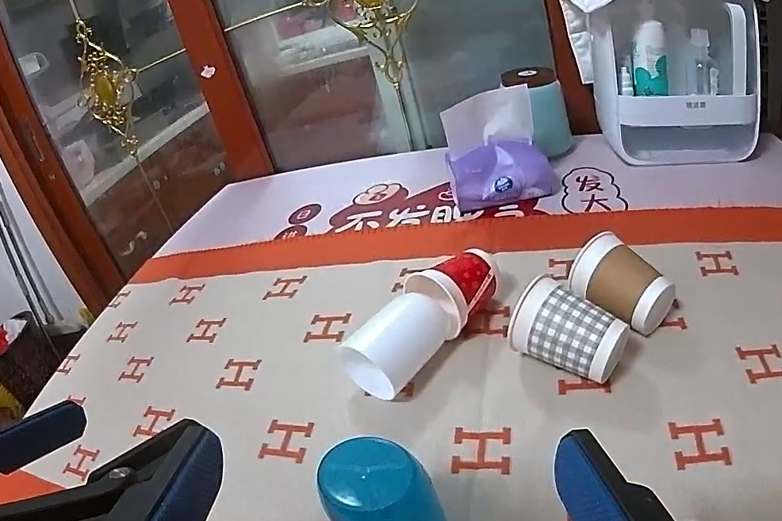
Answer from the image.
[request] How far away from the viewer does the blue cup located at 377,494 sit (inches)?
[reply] 10.0in.
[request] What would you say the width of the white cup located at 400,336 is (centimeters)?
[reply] 6.3cm.
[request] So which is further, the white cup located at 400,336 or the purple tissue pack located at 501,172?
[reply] The purple tissue pack.
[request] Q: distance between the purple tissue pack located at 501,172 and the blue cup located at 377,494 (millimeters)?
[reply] 507mm.
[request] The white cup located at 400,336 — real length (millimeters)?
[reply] 106mm.
